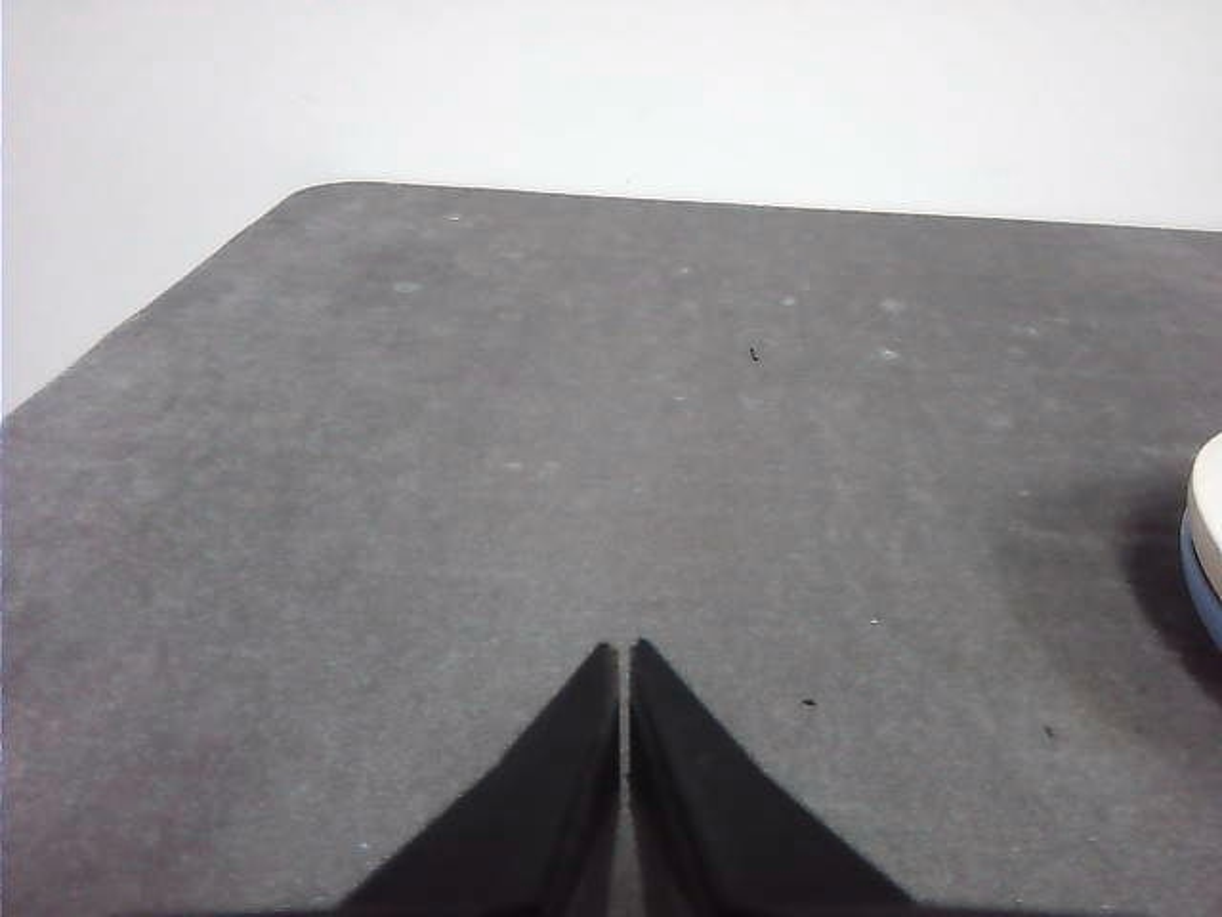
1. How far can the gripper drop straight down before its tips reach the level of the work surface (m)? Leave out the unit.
0.117
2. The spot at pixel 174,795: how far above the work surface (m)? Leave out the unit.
0.000
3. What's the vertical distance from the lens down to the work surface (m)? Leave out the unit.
0.209
